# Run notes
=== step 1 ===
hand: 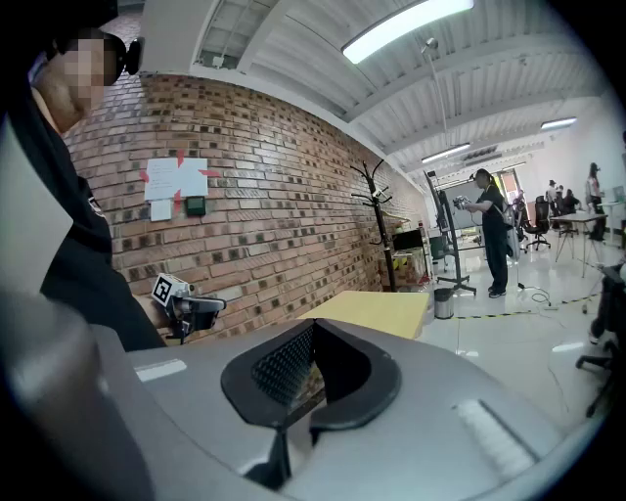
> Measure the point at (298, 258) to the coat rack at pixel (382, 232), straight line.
0.711 m
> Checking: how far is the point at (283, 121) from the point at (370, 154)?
1.690 m
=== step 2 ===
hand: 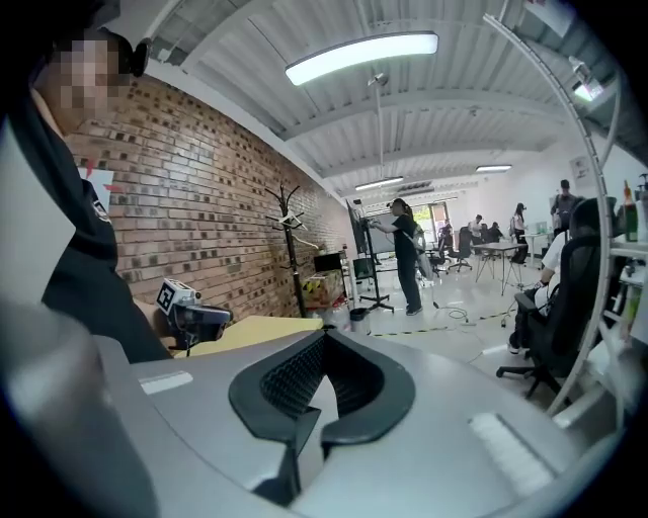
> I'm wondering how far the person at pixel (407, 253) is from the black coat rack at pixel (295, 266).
1.506 m
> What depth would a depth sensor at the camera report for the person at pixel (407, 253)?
1.914 m
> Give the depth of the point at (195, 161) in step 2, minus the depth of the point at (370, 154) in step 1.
-1.365 m
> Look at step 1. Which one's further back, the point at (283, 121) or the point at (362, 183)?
the point at (362, 183)
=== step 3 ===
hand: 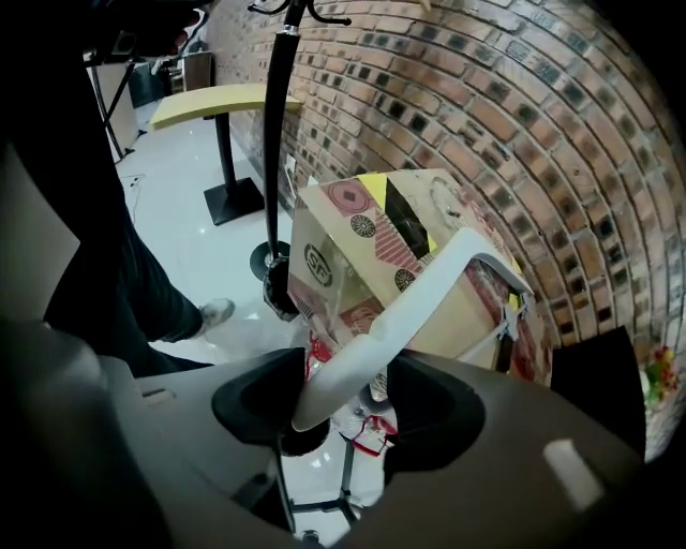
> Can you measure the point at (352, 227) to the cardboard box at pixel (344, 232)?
0.009 m
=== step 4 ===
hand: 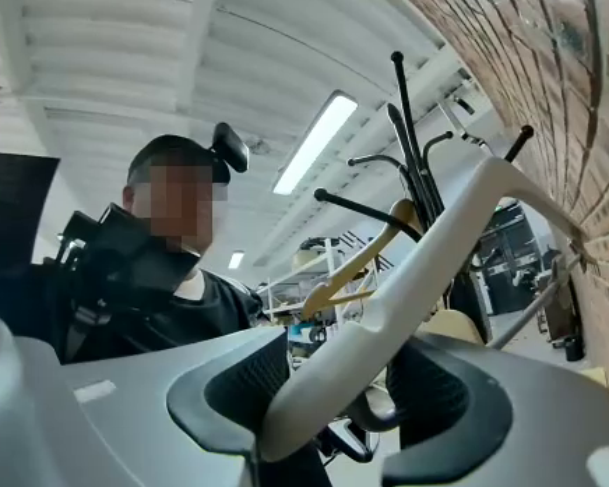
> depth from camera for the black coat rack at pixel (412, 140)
0.331 m
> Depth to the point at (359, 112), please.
1.678 m
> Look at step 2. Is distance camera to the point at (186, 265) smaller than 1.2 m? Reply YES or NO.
YES
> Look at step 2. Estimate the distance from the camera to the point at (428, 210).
4.215 m
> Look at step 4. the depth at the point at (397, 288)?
0.083 m
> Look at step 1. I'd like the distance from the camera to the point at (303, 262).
0.898 m
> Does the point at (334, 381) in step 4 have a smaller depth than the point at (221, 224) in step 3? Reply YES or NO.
YES
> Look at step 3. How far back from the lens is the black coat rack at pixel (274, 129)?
0.310 m
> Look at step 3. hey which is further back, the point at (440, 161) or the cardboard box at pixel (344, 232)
the point at (440, 161)
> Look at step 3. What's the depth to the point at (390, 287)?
0.122 m
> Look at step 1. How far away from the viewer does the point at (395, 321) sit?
0.539 m
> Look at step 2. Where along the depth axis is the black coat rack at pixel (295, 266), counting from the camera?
1.246 m
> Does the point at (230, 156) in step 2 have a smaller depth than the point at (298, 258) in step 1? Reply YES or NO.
NO
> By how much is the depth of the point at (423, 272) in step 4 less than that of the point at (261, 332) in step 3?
0.668 m
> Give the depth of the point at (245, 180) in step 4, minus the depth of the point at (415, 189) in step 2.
-1.927 m
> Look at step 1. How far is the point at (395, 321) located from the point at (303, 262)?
0.586 m
